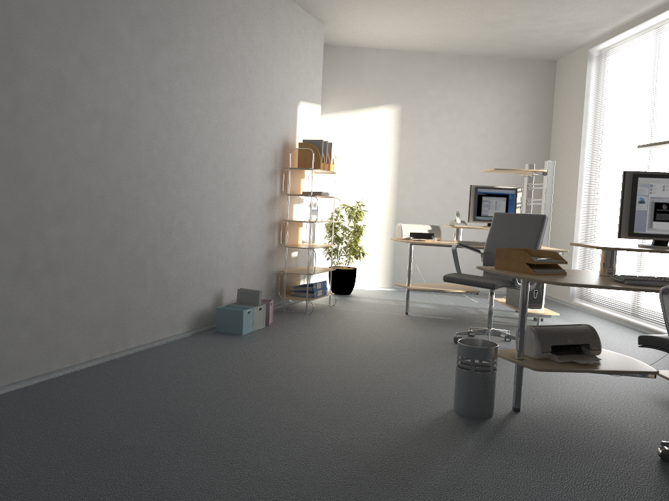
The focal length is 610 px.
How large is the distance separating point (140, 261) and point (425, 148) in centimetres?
451

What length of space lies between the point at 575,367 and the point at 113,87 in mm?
3106

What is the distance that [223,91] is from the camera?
4859mm

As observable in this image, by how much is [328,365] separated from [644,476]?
197 cm

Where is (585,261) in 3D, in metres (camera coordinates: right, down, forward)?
(2.90, 0.13, 7.04)

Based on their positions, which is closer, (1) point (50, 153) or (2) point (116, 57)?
(1) point (50, 153)

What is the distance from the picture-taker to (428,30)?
6612 millimetres

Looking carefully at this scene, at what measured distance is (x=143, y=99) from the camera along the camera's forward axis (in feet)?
13.1

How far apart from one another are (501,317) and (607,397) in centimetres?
253

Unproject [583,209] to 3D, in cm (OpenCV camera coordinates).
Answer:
(287, -48, 699)

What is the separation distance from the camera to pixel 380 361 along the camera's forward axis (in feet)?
13.5

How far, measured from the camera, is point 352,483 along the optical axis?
2.29 m

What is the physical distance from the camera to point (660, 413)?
130 inches

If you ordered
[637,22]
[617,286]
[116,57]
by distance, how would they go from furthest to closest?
[637,22] → [116,57] → [617,286]

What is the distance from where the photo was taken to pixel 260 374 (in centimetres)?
367

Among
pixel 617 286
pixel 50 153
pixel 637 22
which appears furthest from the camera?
pixel 637 22

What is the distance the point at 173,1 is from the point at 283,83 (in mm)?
1736

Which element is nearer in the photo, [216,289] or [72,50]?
[72,50]

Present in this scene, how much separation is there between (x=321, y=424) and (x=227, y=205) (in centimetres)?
261

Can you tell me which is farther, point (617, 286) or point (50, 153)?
point (50, 153)

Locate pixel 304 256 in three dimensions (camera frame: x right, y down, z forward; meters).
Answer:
(-0.33, 0.06, 6.54)

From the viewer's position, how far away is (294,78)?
601 cm

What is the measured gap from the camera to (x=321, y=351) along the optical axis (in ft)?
14.1
